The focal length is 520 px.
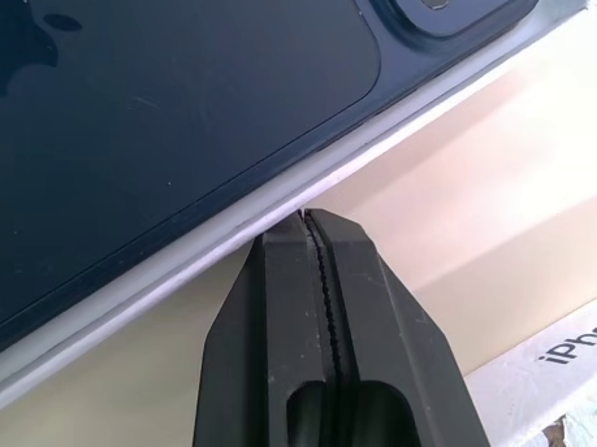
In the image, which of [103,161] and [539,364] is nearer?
[103,161]

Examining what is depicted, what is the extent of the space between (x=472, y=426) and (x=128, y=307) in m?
0.050

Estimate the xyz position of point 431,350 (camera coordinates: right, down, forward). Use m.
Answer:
(0.017, 0.016, 0.068)

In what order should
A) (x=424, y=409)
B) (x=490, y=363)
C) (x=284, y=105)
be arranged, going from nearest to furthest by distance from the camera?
(x=424, y=409), (x=284, y=105), (x=490, y=363)

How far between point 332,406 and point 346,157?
0.134ft

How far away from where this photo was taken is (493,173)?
11.7 cm

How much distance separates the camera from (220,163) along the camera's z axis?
0.080m

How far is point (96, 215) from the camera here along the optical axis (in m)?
0.074

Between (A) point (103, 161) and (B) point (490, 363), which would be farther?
(B) point (490, 363)

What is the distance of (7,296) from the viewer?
7.1cm

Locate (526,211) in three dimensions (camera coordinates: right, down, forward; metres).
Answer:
(0.051, -0.003, 0.119)

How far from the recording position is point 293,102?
3.25 inches

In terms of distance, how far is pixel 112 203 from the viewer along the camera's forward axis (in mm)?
75

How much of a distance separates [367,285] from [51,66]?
56 mm

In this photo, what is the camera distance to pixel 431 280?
0.113m

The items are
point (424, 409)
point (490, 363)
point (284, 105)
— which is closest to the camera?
point (424, 409)

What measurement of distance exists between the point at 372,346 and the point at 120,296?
0.039 metres

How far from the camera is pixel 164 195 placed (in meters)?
0.077

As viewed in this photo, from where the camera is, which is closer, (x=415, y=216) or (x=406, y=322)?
(x=406, y=322)

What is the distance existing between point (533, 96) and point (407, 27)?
0.047m

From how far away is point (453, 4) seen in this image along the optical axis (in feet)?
0.300

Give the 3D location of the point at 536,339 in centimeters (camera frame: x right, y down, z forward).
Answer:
(5.1, 2.5, 11.7)
